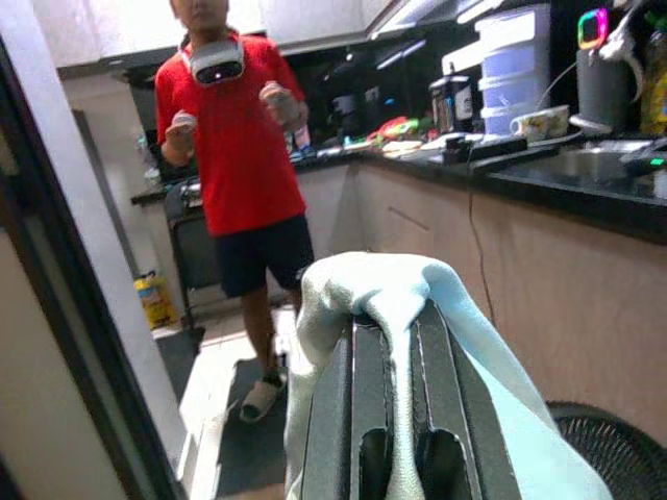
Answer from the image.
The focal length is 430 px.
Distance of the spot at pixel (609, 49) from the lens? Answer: about 112.7 cm
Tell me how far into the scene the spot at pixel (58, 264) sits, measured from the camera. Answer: about 98.9 cm
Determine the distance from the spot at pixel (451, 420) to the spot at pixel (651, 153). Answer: about 74.7 cm
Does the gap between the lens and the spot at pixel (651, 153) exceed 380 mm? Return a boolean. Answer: true
